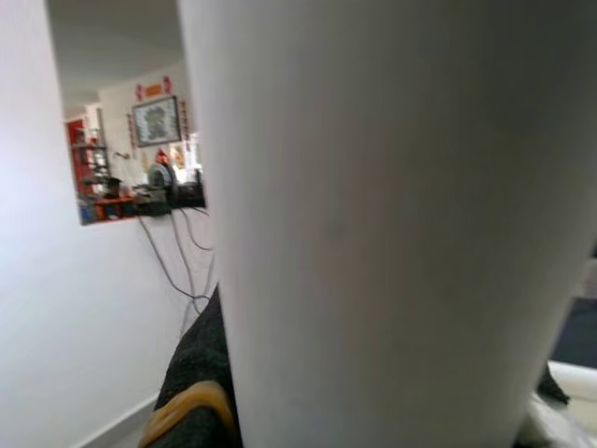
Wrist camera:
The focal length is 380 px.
How far apart are pixel (257,203) and pixel (353,54) in real space, point to point?
1. 5.6 in 2. 1.7 in 3. 0.9 in 4. 3.1 in
Answer: 3
distance from camera to pixel (483,381)?
1. 2.3 in 2. 7.8 in 3. 3.4 in 4. 5.2 in
Answer: 1
Give me the range from the camera to pixel (488,300).
1. 4.2 in 2. 1.0 in 3. 2.1 in 4. 8.6 in
Answer: 3
For this image, determine the depth of pixel (260,303).
1. 6.4 in 2. 2.3 in 3. 1.4 in 4. 3.8 in
Answer: 2
Could you check if pixel (353,54) is closer to the camera than 0.9 in?
1. No 2. Yes
Answer: 1
Tell me the distance from the camera to pixel (257,203).
1. 1.1 in 2. 2.2 in
Answer: 2
Depth to pixel (295,409), please.
1. 2.4 in 2. 1.2 in 3. 1.7 in
Answer: 1
